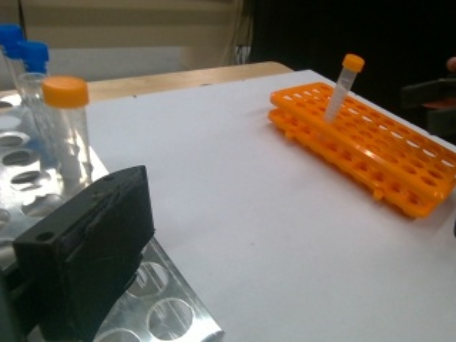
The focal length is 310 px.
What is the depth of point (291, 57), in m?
1.515
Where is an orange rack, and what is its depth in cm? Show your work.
Position in the image: (409, 171)
Endpoints: (270, 98), (449, 193)
Size in pixels = √((449 - 270)² + (193 - 98)²) = 203 px
Physical size ≈ 23.8 cm
Depth = focal length × physical size / size in pixels = 310 × 23.8 / 203 = 36.3 cm
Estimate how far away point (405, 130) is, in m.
0.413
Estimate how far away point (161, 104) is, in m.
0.425
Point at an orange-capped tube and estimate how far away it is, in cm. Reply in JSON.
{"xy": [354, 63], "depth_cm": 32.8}
